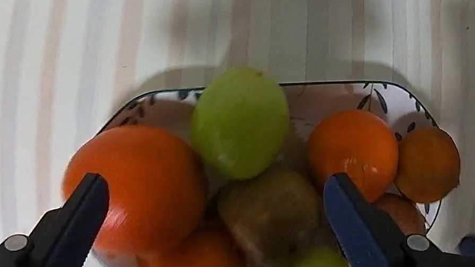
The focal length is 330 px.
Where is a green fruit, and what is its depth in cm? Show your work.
Position in the image: (240, 118)
Endpoints: (216, 169), (264, 74)
Size in the image = √((264 − 216)² + (169 − 74)²) = 106 px
Physical size ≈ 5.6 cm
Distance from the camera = focal length × physical size / size in the image = 330 × 5.6 / 106 = 17.4 cm
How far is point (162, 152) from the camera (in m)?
0.17
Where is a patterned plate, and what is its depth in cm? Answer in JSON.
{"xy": [313, 101], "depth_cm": 21.4}
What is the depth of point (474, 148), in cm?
23.7
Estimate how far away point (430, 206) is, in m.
0.21
